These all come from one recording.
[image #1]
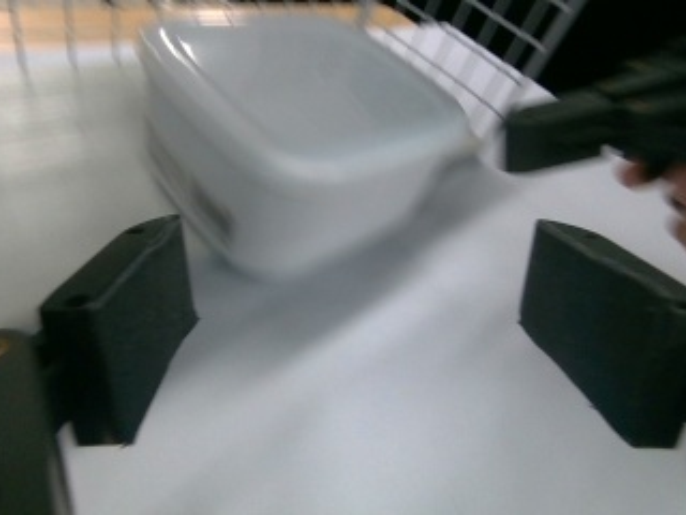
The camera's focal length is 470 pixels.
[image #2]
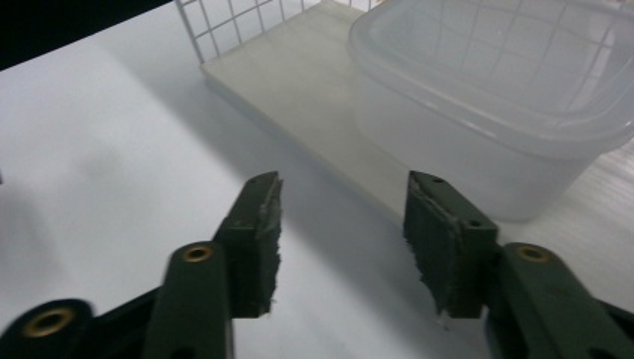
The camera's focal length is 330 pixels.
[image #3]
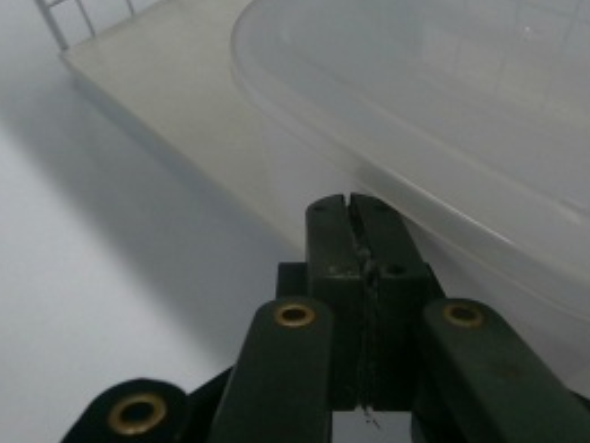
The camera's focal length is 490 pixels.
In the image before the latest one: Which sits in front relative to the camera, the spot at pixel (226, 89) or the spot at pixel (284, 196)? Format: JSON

{"answer": "spot at pixel (284, 196)"}

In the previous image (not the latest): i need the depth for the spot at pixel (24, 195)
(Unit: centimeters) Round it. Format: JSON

{"answer_cm": 22}

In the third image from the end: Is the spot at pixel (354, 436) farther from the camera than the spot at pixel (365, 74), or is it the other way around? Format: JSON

{"answer": "spot at pixel (365, 74)"}

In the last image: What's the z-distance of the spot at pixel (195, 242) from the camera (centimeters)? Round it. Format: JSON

{"answer_cm": 18}

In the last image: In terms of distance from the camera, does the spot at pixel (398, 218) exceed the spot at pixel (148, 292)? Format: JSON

{"answer": false}

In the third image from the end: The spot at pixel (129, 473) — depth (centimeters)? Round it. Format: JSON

{"answer_cm": 14}

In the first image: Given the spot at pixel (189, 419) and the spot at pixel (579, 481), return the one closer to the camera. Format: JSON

{"answer": "spot at pixel (189, 419)"}

